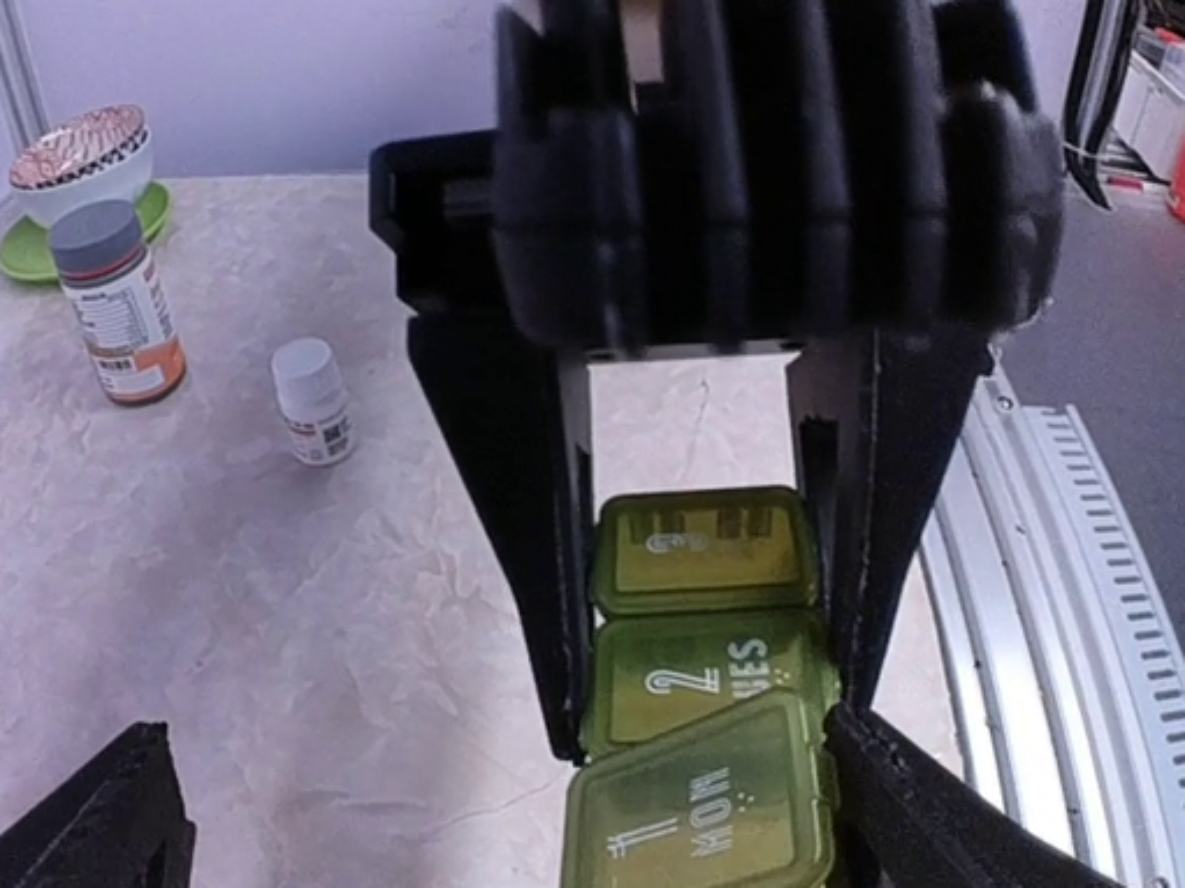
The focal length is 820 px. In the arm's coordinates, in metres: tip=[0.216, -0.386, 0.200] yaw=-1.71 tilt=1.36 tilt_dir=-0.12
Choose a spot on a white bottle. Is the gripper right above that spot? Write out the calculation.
White bottle: at (304, 367)
Spot straight below the gripper: below the picture
Error right in the picture ≈ -0.095 m
Error up in the picture ≈ 0.249 m
Picture right, in the arm's axes = (cos(yaw), sin(yaw)) = (cos(-1.71), sin(-1.71)) = (-0.139, -0.990)
Picture up, in the arm's axes = (-sin(yaw), cos(yaw)) = (0.990, -0.139)
Move = error right · picture right + error up · picture up = -0.095 · (-0.139, -0.990) + 0.249 · (0.990, -0.139) = (0.260, 0.059) m
Goal = tip + move = (0.216, -0.386) + (0.260, 0.059) = (0.476, -0.327) m
Length of the move = √(0.260² + 0.059²) = 0.267 m
Lined up (within 0.02 m)? 0.267 ≥ 0.02, so no
